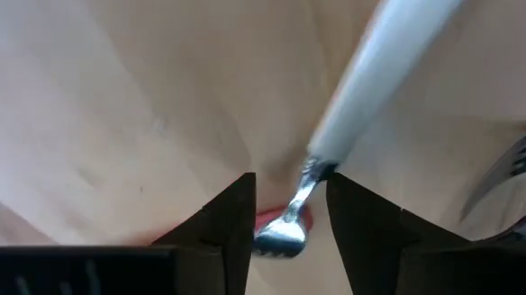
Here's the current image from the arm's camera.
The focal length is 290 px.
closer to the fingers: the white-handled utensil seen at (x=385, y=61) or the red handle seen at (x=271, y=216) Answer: the red handle
